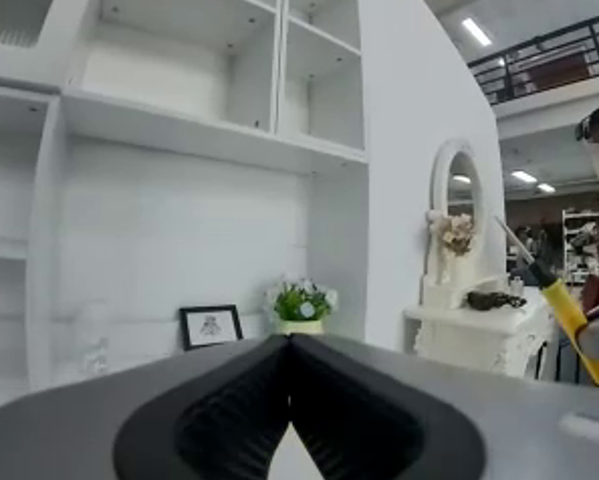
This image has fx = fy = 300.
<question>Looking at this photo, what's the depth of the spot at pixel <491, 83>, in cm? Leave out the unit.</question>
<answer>395.2</answer>
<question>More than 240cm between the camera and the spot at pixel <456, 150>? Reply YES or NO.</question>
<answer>NO</answer>
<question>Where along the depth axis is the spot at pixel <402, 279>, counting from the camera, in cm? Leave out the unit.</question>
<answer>127.3</answer>
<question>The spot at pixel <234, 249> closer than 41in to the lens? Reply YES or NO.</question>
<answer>YES</answer>
